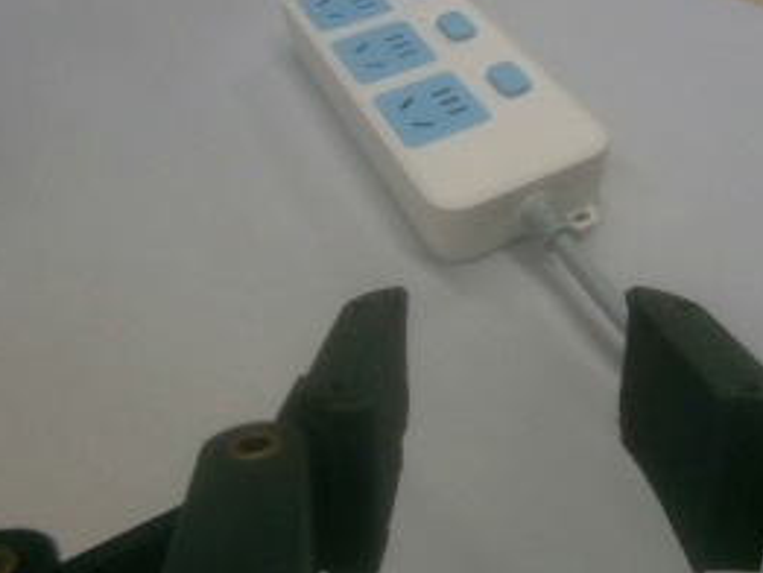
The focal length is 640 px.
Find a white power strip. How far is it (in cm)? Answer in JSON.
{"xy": [477, 135], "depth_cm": 22.4}
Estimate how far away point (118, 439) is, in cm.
19.3
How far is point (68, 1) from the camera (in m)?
0.344
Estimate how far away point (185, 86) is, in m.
0.296
